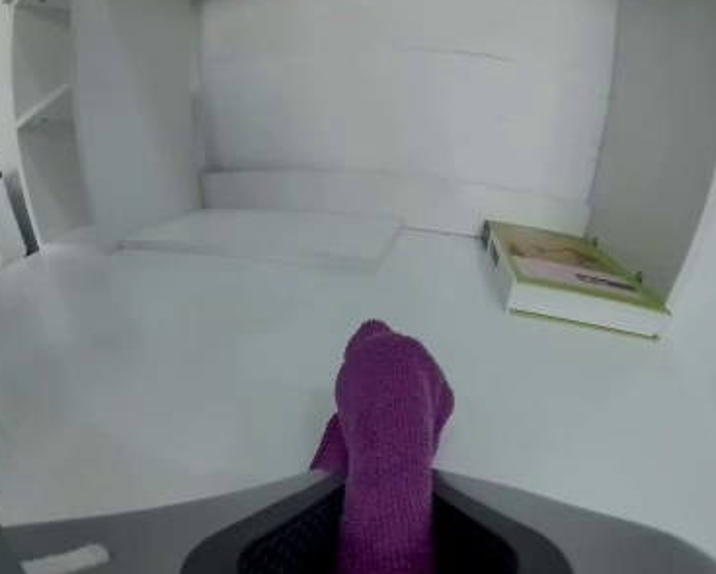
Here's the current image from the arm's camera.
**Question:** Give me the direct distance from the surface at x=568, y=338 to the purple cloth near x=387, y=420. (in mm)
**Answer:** 203mm.

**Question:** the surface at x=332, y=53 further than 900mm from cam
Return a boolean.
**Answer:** False

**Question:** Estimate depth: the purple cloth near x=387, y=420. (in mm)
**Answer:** 82mm.

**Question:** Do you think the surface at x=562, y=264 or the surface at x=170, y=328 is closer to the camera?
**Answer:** The surface at x=170, y=328.

